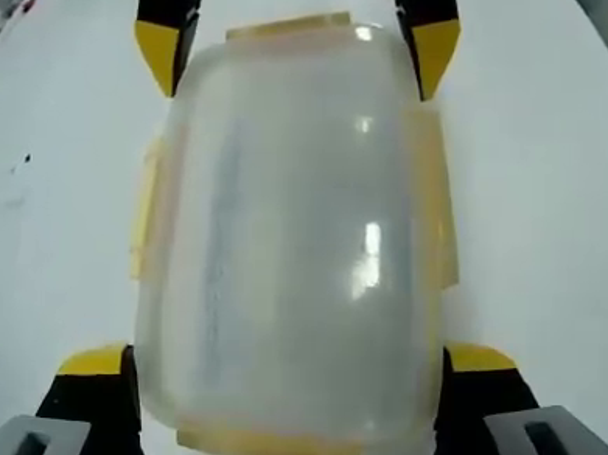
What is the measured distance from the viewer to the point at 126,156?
0.731 feet

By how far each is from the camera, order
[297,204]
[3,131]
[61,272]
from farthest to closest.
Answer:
[3,131] > [61,272] > [297,204]

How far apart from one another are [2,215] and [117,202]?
0.636 ft

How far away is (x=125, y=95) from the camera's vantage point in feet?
0.804

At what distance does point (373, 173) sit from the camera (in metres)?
0.161

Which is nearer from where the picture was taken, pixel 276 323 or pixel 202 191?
pixel 276 323

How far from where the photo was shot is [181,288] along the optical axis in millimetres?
160

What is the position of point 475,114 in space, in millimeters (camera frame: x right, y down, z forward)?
(110, -69, 180)

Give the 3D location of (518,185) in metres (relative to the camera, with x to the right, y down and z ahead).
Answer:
(0.127, -0.021, 0.164)

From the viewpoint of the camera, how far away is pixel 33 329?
0.200 m

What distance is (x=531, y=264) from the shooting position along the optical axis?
152mm

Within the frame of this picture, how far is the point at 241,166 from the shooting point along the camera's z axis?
0.172m

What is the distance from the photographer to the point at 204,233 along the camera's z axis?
0.168m

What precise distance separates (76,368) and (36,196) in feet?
0.832

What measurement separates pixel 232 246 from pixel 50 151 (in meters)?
0.245

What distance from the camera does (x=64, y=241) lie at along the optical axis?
0.215 m

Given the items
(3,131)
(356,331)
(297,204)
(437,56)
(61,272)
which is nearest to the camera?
(437,56)

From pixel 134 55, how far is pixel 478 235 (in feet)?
1.077

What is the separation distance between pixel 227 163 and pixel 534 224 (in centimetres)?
17.8

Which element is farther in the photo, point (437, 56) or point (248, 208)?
point (248, 208)

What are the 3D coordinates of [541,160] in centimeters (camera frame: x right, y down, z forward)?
(14.9, -3.7, 16.4)

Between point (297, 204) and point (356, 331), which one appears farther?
point (297, 204)

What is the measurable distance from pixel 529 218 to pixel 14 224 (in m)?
0.425
